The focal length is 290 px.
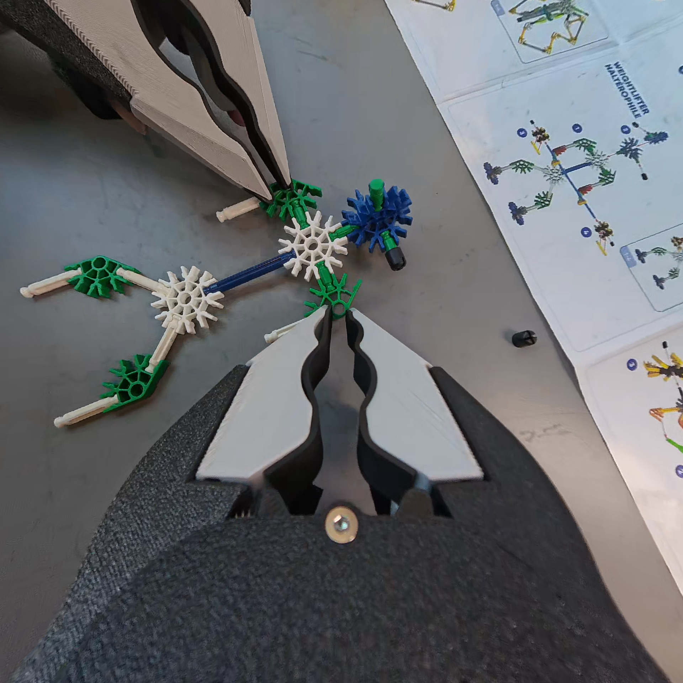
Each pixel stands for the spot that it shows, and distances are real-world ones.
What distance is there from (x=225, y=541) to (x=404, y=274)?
0.508 feet

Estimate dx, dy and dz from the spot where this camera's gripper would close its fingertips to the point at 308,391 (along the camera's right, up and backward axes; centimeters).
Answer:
(-1.0, -3.0, 6.4)

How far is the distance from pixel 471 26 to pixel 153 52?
8.47 inches

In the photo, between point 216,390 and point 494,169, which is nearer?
point 216,390

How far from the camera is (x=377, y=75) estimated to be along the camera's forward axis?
193mm

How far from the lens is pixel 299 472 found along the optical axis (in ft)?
0.230

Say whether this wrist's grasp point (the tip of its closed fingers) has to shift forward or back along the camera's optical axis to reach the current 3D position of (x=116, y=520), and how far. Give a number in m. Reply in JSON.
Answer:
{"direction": "back", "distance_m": 0.097}

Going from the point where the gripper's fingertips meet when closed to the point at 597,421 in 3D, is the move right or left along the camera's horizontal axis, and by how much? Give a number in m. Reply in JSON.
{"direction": "right", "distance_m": 0.145}

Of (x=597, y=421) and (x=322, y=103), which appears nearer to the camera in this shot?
(x=597, y=421)

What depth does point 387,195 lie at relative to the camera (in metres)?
0.142

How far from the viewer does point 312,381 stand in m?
0.102

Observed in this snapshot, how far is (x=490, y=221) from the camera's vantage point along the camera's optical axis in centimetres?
18.0

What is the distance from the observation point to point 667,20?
0.200 meters

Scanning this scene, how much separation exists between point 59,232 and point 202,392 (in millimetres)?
129

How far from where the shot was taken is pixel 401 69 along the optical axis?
0.194 meters

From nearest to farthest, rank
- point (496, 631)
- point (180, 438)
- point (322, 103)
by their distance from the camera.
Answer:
point (496, 631) → point (180, 438) → point (322, 103)

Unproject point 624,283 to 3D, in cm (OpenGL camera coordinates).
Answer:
(17.3, 3.6, -17.6)

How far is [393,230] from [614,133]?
0.182m

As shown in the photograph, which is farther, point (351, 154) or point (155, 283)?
point (351, 154)

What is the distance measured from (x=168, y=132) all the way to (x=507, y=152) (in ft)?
0.647

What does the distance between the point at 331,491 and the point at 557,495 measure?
114mm

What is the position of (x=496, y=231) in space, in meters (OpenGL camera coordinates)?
(0.097, 0.068, -0.178)

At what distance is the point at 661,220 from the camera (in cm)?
18.3

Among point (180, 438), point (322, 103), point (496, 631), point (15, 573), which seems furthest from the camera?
point (322, 103)

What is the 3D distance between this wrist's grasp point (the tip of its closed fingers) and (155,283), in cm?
10.4

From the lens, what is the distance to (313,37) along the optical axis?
7.69 inches

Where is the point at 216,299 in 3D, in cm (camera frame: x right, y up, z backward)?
(-7.1, 2.4, -16.1)
